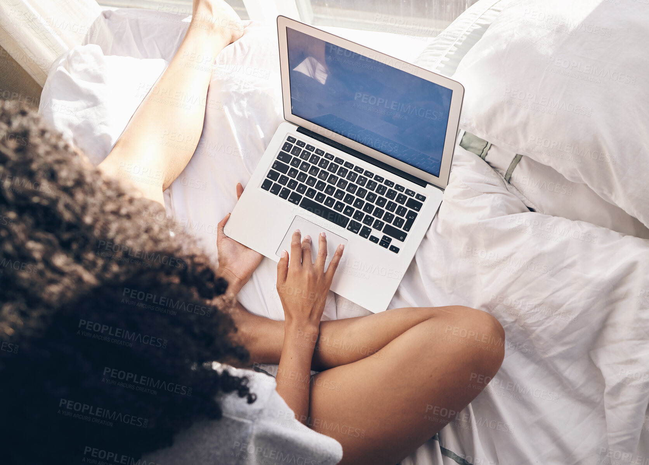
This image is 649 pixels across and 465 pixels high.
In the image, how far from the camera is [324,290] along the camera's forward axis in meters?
0.89

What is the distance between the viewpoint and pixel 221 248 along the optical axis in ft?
3.14

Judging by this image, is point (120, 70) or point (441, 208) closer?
point (441, 208)

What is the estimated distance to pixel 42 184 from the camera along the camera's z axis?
0.57 meters

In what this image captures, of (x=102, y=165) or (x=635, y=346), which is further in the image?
(x=102, y=165)

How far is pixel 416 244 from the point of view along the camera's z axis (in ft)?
2.92

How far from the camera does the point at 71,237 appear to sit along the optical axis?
1.86 feet

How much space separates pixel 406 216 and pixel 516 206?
238mm

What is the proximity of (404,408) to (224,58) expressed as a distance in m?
1.01

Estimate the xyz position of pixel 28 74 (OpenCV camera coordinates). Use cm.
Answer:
(-107, -57, 146)

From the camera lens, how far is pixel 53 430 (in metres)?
0.54

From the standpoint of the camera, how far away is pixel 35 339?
538 millimetres

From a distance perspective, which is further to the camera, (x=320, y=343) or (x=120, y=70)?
(x=120, y=70)

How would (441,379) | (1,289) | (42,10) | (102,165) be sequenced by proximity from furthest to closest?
1. (42,10)
2. (102,165)
3. (441,379)
4. (1,289)

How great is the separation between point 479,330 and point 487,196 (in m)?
0.29

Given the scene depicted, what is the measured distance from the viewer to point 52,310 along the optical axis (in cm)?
55

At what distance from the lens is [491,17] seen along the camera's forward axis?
1080mm

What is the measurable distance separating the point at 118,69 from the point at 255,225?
553 mm

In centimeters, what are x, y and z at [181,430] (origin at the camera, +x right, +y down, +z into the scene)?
(-21, 30, 61)

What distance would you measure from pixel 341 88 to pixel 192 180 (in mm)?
463

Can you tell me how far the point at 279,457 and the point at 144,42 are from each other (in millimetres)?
1177

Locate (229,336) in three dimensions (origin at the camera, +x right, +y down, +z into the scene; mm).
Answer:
(-163, 180, 702)

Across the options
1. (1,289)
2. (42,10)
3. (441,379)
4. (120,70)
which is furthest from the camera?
(42,10)
